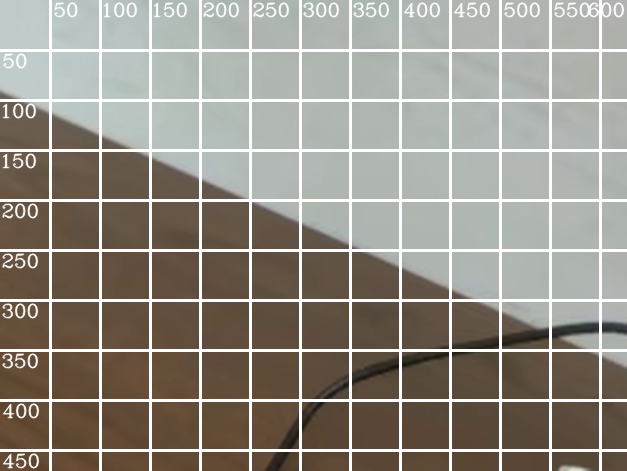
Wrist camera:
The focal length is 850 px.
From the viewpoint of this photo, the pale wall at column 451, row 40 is 569 mm away.
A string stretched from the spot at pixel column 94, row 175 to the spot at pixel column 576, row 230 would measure 333 mm.
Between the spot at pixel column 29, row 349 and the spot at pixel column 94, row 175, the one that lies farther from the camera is the spot at pixel column 94, row 175.
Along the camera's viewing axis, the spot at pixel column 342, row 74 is 587 mm out.
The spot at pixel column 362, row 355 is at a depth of 499 mm.
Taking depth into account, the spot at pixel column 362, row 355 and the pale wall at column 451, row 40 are 217 mm apart.
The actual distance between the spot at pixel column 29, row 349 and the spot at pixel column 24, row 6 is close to 322 mm.
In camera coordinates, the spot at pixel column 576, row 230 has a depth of 602 mm.
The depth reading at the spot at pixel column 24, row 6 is 605 mm.
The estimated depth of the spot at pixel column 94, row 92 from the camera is 619 mm.
